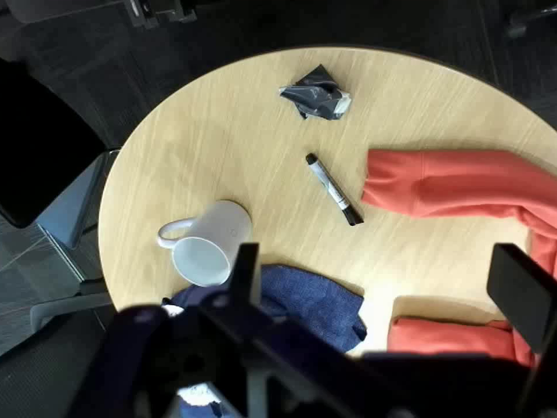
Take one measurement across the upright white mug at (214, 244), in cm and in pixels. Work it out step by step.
Physical span ≈ 14.2 cm
Edges: (172, 264), (252, 228)
Span in pixels = √((252 - 172)² + (264 - 228)²) = 88 px
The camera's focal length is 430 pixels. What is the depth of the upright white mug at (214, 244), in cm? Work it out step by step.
Depth = focal length × physical span / span in pixels = 430 × 14.2 / 88 = 69.4 cm
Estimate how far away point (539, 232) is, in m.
0.58
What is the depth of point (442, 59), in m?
1.24
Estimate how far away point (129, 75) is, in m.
1.46
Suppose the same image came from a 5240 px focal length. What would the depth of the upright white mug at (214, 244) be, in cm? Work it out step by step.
Depth = focal length × physical span / span in pixels = 5240 × 14.2 / 88 = 845.5 cm
